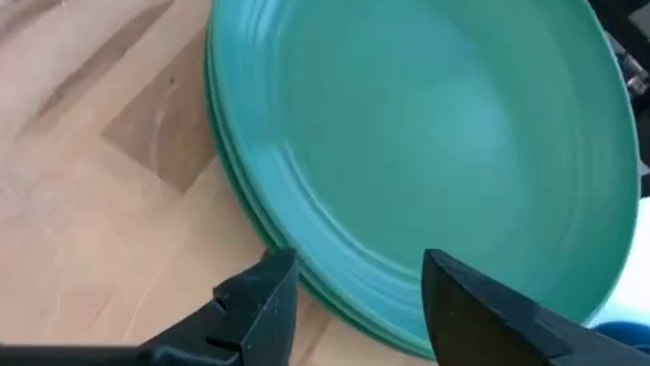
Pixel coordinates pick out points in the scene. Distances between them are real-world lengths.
The straight-line distance between the point at [159, 192] and the point at [437, 337] is 0.136 m.
Comparing the point at [519, 274] and the point at [159, 192], the more distant object is the point at [519, 274].
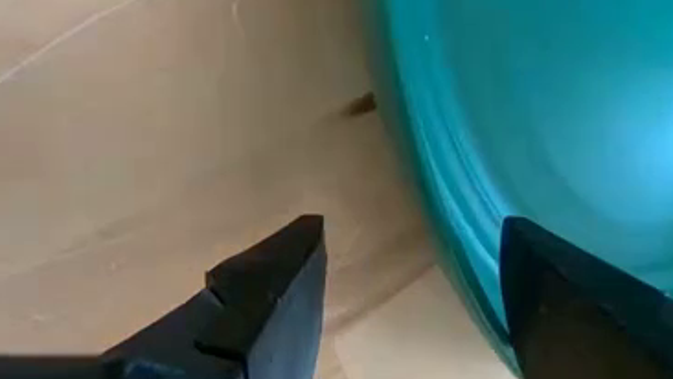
The straight-line distance between the point at [438, 190] and the point at [653, 302] is 0.051 m.
Comparing the point at [653, 302] and the point at [94, 34], the more distant object is the point at [94, 34].
